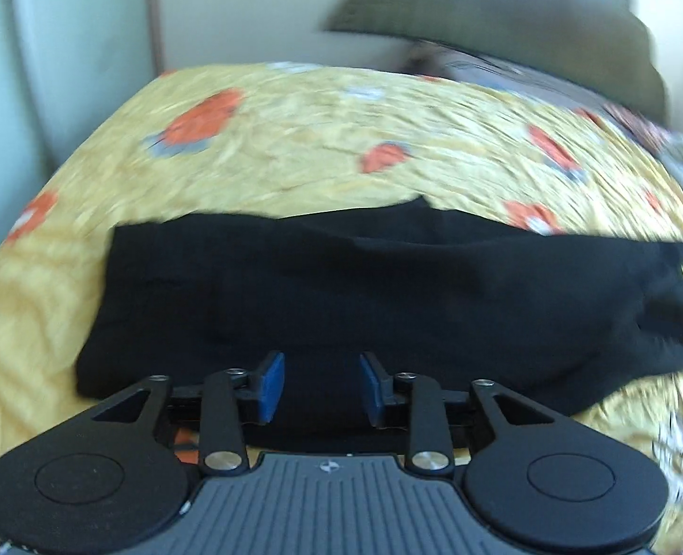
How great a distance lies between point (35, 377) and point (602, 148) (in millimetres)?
1002

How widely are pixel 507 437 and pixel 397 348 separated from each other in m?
0.16

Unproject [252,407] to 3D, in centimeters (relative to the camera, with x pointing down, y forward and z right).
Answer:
(3.5, 8.9, -2.4)

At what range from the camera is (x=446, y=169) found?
416mm

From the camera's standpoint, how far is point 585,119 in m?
0.74

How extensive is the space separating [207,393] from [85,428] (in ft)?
0.11

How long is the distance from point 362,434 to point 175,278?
0.17 metres

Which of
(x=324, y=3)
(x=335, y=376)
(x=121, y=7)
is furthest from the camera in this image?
(x=324, y=3)

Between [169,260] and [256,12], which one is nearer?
[169,260]

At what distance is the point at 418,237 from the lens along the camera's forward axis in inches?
11.80

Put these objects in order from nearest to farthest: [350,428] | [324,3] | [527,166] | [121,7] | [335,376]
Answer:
[350,428] → [335,376] → [527,166] → [121,7] → [324,3]

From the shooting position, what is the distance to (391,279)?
0.821ft

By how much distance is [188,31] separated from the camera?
1118mm

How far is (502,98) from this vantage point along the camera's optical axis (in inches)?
27.12

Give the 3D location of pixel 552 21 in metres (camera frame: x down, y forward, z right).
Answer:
(-1.152, 1.058, 0.975)

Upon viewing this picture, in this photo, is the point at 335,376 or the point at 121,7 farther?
the point at 121,7

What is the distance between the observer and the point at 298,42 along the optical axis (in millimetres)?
1219

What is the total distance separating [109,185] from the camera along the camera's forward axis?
1.058 ft

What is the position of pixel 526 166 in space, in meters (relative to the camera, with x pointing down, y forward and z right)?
(-0.165, 0.458, 0.279)

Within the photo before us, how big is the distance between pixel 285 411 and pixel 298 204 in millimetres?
204

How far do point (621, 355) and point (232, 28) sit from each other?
1585mm

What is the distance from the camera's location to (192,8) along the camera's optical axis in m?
1.04

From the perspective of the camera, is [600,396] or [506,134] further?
[506,134]
